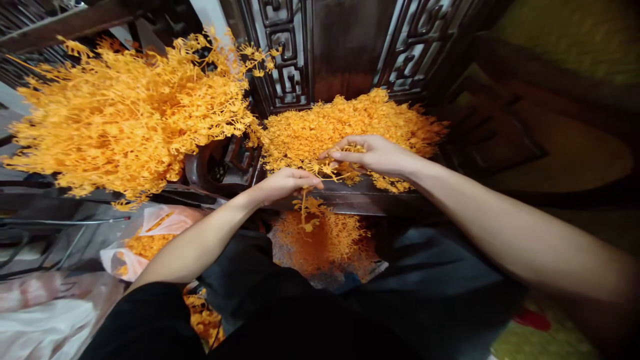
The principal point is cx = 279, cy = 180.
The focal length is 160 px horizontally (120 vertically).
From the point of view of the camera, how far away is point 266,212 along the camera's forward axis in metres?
0.705

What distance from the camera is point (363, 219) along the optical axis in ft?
1.876

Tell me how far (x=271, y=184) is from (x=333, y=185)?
0.378 meters

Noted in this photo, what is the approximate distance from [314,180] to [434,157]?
16.70 inches

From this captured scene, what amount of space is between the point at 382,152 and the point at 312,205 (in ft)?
0.771

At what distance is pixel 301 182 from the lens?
26.3cm

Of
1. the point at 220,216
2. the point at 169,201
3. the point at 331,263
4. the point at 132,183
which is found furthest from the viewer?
the point at 169,201

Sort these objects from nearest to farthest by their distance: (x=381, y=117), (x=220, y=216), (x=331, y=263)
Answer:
(x=220, y=216)
(x=381, y=117)
(x=331, y=263)

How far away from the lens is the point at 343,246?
50.8 cm

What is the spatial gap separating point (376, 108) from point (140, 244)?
972 mm

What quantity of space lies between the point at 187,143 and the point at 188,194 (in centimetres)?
54.2

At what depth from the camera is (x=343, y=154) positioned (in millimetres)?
267

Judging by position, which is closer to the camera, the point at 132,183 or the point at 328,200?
the point at 132,183

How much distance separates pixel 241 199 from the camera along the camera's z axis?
0.253m

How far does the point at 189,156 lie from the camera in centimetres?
29.0

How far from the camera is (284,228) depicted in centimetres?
68.3

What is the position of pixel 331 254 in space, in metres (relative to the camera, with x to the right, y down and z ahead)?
(0.180, 0.340, 0.545)

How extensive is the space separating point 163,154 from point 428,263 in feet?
1.638

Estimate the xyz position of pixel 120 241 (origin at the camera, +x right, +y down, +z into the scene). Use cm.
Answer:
(-61.3, 31.0, 60.3)

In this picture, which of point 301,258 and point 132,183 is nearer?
point 132,183

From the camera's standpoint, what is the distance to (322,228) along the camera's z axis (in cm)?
53.6

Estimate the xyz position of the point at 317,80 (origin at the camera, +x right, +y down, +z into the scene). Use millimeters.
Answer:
(116, -407, 485)
